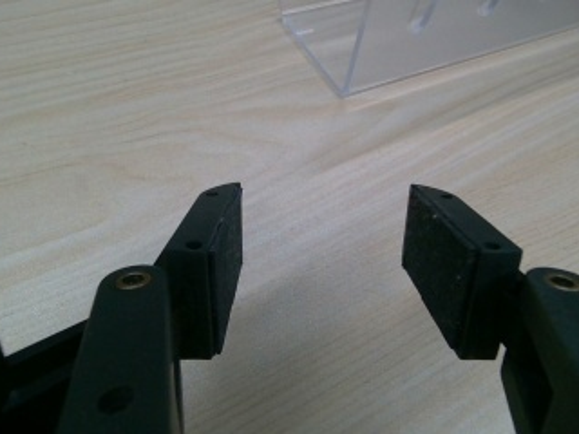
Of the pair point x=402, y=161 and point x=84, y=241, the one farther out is point x=402, y=161.
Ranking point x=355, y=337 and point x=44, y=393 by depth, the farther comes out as point x=355, y=337.
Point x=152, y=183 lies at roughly 0.147m from the camera.
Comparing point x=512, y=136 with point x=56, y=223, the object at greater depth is point x=512, y=136.
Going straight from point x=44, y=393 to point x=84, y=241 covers 0.080m.
